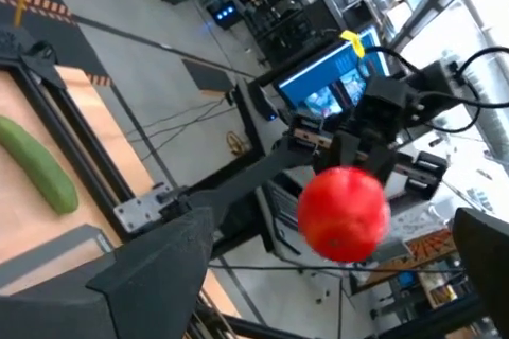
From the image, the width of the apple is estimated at 0.08 m.
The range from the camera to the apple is 0.27 m.
